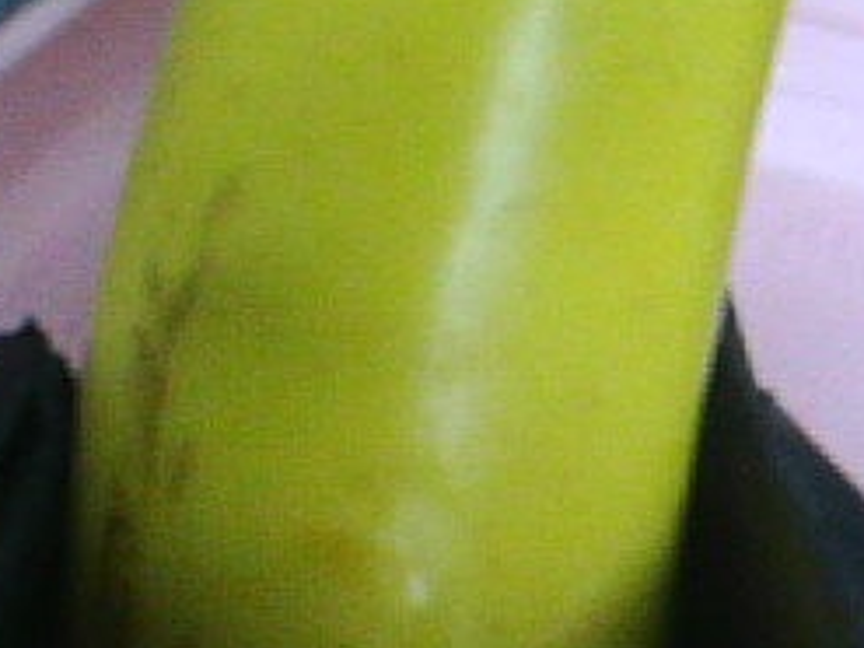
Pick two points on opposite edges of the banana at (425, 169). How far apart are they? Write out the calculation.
Actual size: about 3.6 cm
Edges: (147, 123), (734, 222)
Apparent size = sqrt((734 - 147)^2 + (222 - 123)^2) = 595 px
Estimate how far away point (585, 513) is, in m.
0.096
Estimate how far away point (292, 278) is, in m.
0.094
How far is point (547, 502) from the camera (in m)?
0.095
